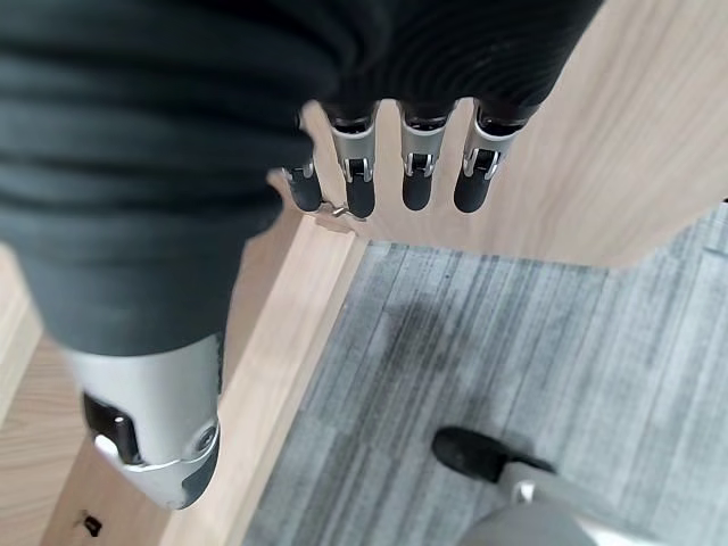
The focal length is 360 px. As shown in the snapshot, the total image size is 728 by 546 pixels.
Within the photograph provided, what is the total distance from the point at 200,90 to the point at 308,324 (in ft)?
1.950

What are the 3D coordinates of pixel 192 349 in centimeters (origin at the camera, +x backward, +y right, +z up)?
(-6.6, -2.8, -1.1)

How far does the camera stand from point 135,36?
3.6 cm

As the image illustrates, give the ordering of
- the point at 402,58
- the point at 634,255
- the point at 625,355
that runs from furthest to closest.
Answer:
1. the point at 625,355
2. the point at 634,255
3. the point at 402,58

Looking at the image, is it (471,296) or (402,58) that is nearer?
(402,58)

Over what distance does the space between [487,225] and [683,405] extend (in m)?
0.390

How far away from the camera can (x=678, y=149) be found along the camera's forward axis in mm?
280

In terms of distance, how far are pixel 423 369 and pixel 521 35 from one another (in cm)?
60.2

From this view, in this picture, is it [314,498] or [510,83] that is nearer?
[510,83]

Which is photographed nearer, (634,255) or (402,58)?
(402,58)

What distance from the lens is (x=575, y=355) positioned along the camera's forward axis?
1.875ft

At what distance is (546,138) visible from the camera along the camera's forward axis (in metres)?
0.311

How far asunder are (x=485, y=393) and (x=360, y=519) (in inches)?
11.80

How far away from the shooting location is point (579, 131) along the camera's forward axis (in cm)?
29.4

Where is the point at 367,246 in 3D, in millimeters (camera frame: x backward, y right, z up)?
(-709, 40, 84)

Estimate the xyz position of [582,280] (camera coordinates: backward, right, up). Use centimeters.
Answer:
(-59.2, 38.6, 1.3)

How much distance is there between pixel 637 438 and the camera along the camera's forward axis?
526mm

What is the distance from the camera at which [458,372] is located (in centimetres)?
61.3

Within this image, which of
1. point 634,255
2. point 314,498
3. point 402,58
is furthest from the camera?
point 314,498

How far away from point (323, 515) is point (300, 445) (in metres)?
0.121

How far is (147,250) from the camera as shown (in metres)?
0.048

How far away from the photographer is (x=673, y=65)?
0.217 meters

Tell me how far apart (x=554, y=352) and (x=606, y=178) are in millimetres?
329
